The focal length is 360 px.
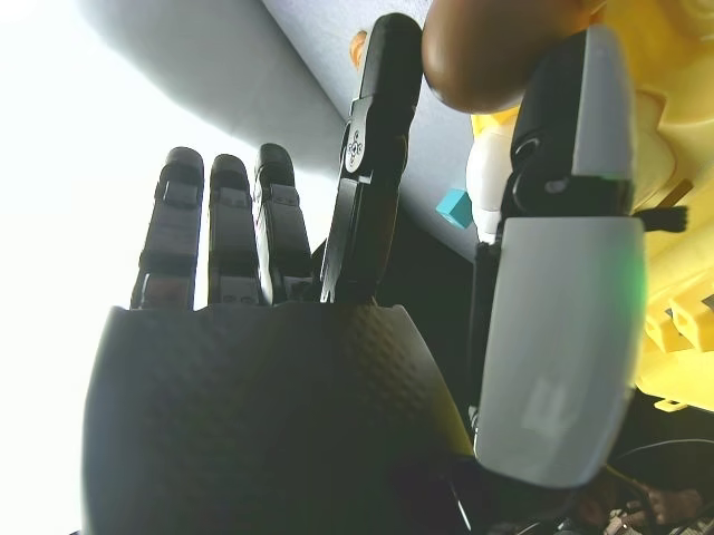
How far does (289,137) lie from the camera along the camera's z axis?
394 mm

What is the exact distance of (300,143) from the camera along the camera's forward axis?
1.330 feet
